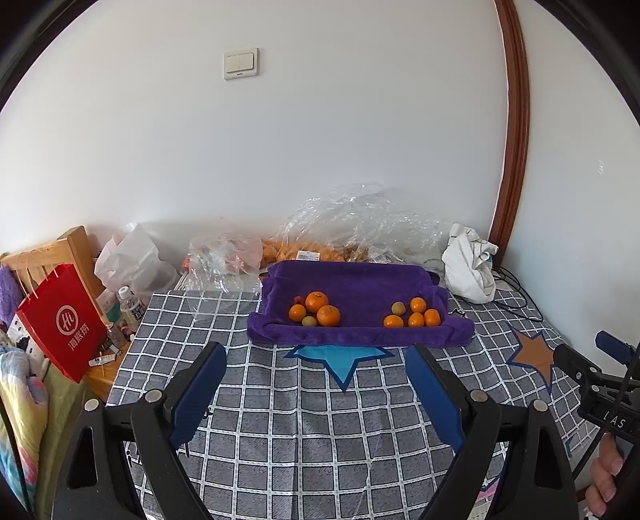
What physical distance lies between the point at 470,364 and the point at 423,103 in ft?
2.069

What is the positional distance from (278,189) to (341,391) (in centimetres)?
50.6

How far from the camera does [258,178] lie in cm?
59.2

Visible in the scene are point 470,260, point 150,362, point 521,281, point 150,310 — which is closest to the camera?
point 150,362

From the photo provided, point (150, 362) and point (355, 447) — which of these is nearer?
point (355, 447)

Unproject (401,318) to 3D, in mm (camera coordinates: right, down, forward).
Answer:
(166, 79, 454)

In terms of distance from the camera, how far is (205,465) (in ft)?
0.731

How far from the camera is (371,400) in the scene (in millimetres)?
315

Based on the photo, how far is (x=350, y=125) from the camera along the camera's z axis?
1.728 feet

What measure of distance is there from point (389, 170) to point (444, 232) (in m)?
0.250

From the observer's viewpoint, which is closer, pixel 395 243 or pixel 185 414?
pixel 185 414

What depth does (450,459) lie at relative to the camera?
0.733ft

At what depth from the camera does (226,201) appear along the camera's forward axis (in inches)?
24.43

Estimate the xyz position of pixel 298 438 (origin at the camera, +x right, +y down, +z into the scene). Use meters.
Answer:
(-0.022, 0.206, 0.266)

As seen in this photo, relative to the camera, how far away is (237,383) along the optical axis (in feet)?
1.095

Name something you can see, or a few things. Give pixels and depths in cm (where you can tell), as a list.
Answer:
- red paper bag (60, 320)
- checked tablecloth (321, 431): 27.3 cm
- purple tray (351, 280): 55.5 cm

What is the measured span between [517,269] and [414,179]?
456mm

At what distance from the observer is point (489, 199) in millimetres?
630
